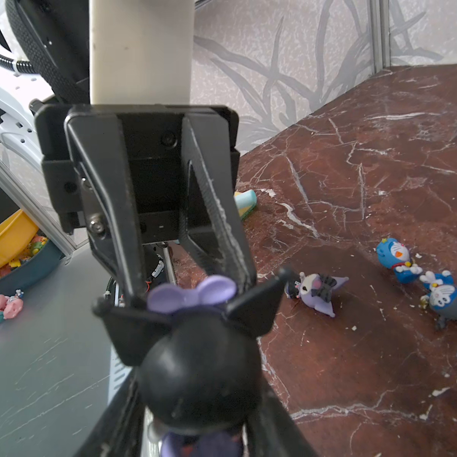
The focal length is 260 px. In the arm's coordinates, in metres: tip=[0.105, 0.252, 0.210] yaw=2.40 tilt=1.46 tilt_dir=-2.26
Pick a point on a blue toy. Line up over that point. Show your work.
Blue toy: pixel (395, 255)
Going straight down, the gripper lands at: (188, 377)
Gap right in the image ≈ 0.166 m
Gap up in the image ≈ 0.167 m
Image right, in the arm's axes = (cos(yaw), sin(yaw)) = (cos(2.40), sin(2.40)) = (-0.737, 0.675)
Image up, in the arm's axes = (-sin(yaw), cos(yaw)) = (-0.675, -0.737)
Move = gap right × image right + gap up × image up = 0.166 × (-0.737, 0.675) + 0.167 × (-0.675, -0.737) = (-0.235, -0.011) m
New position = tip + move = (0.105, 0.252) + (-0.235, -0.011) = (-0.130, 0.241) m
Length of the move = √((-0.235)² + (-0.011)²) = 0.235 m
Lined up before moving (within 0.02 m)? 0.235 ≥ 0.02, so no
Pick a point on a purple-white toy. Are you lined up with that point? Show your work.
Purple-white toy: pixel (316, 292)
Going straight down, the gripper lands at: (188, 377)
Gap right in the image ≈ 0.075 m
Gap up in the image ≈ 0.150 m
Image right, in the arm's axes = (cos(yaw), sin(yaw)) = (cos(2.40), sin(2.40)) = (-0.737, 0.675)
Image up, in the arm's axes = (-sin(yaw), cos(yaw)) = (-0.675, -0.737)
Move = gap right × image right + gap up × image up = 0.075 × (-0.737, 0.675) + 0.150 × (-0.675, -0.737) = (-0.157, -0.060) m
New position = tip + move = (0.105, 0.252) + (-0.157, -0.060) = (-0.052, 0.192) m
Length of the move = √((-0.157)² + (-0.060)²) = 0.168 m
Lined up (within 0.02 m)? 0.168 ≥ 0.02, so no
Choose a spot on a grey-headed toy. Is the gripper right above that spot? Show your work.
Grey-headed toy: pixel (446, 303)
Going straight down, the gripper lands at: (188, 377)
Gap right in the image ≈ 0.169 m
Gap up in the image ≈ 0.104 m
Image right, in the arm's axes = (cos(yaw), sin(yaw)) = (cos(2.40), sin(2.40)) = (-0.737, 0.675)
Image up, in the arm's axes = (-sin(yaw), cos(yaw)) = (-0.675, -0.737)
Move = gap right × image right + gap up × image up = 0.169 × (-0.737, 0.675) + 0.104 × (-0.675, -0.737) = (-0.195, 0.037) m
New position = tip + move = (0.105, 0.252) + (-0.195, 0.037) = (-0.090, 0.289) m
Length of the move = √((-0.195)² + 0.037²) = 0.198 m
Lined up (within 0.02 m)? 0.198 ≥ 0.02, so no
